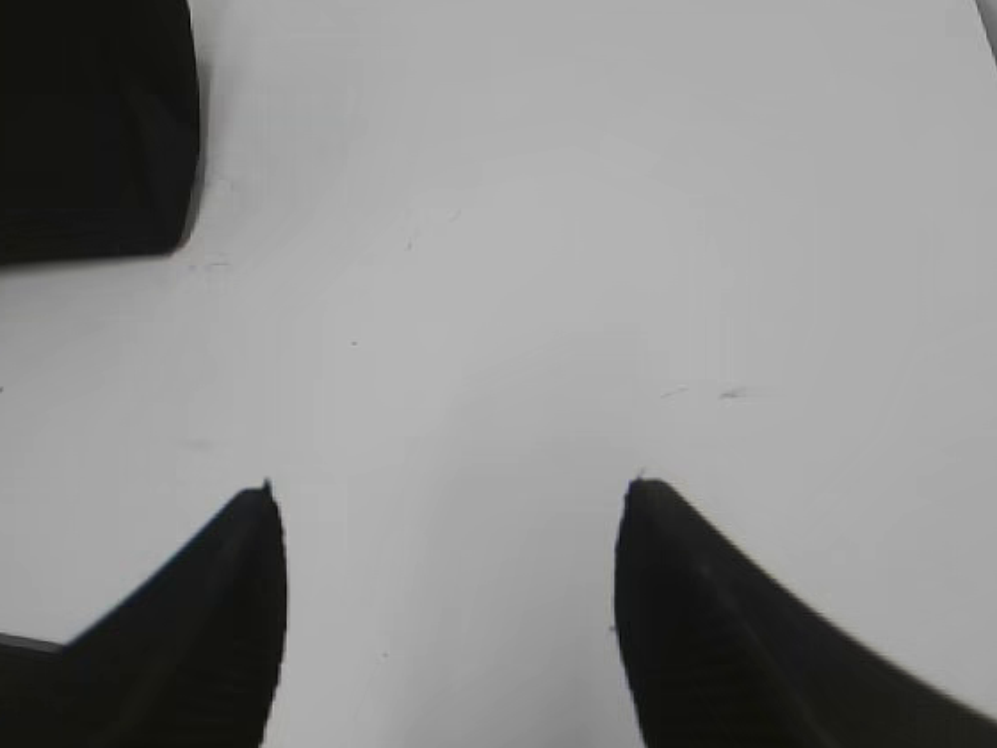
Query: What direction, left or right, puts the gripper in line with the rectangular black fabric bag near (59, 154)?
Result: Going by the photo, left.
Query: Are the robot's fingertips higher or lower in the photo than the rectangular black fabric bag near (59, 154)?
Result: In the photo, the robot's fingertips appear lower than the rectangular black fabric bag near (59, 154).
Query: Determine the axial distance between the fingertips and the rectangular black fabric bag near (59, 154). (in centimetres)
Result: It's 27.2 cm.
